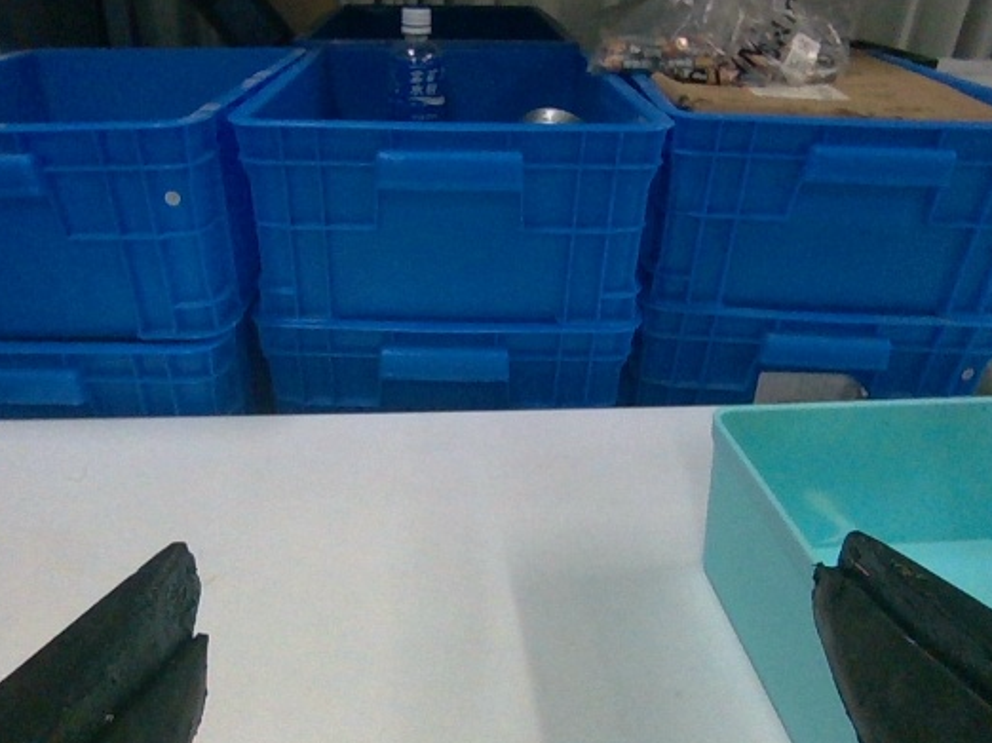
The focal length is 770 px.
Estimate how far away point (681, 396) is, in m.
0.693
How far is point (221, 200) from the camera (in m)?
0.557
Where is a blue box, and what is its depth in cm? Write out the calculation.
Position in the image: (481, 217)
Opposite edges: (251, 184), (648, 184)
Apparent size = 648 - 251 = 397 px
Real size ≈ 28.9 cm
Depth = focal length × real size / apparent size = 770 × 28.9 / 397 = 56.1 cm
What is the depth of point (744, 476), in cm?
37.0
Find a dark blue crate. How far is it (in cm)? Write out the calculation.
Position in the image: (782, 213)
Opposite edges: (821, 310), (841, 117)
Apparent size = √((841 - 821)² + (310 - 117)²) = 194 px
Real size ≈ 15.8 cm
Depth = focal length × real size / apparent size = 770 × 15.8 / 194 = 62.7 cm
